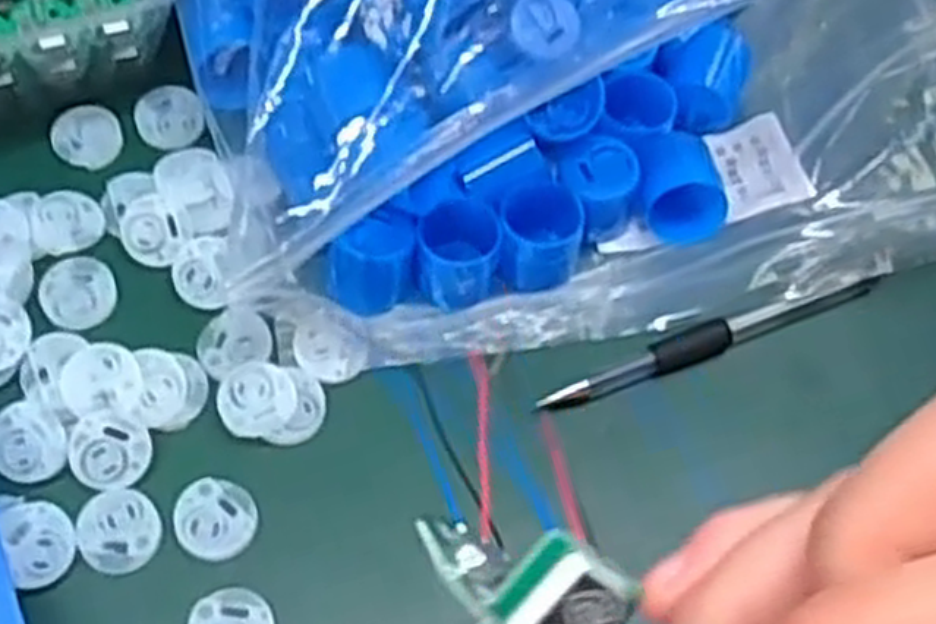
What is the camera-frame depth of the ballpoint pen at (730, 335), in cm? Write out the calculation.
Edge pixels: (540, 411), (880, 276)
Physical size across the view ≈ 12.9 cm
Apparent size = sqrt((880 - 540)^2 + (411 - 276)^2) = 366 px
Focal length ≈ 1140 px
Depth = focal length * physical size / apparent size = 1140 * 12.9 / 366 = 40.2 cm
